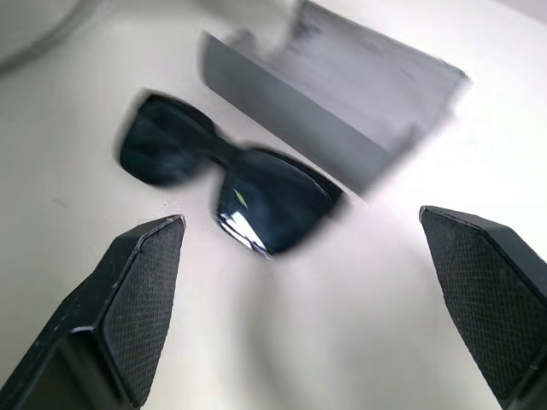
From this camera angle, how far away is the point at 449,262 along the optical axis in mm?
86

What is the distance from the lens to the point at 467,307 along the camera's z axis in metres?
0.078

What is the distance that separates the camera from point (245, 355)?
0.467 feet

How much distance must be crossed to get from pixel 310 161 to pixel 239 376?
0.133m

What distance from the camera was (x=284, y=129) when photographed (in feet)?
0.726

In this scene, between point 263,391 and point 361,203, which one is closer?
point 263,391

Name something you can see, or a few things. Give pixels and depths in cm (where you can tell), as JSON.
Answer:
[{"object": "sunglasses", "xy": [226, 184], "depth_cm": 18.8}, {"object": "case", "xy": [342, 94]}]

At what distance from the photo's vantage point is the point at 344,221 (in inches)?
7.58

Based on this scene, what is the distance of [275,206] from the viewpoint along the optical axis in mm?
181

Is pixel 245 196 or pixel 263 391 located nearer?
pixel 263 391

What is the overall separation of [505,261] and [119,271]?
75 mm

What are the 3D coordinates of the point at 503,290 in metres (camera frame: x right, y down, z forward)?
(0.045, 0.017, 0.066)

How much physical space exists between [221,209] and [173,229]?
3.58 inches

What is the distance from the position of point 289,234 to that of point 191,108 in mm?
104

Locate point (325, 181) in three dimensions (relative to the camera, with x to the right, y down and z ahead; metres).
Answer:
(0.030, -0.012, 0.189)

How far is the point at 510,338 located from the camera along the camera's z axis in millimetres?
64

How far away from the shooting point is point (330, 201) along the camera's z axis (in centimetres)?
18.5
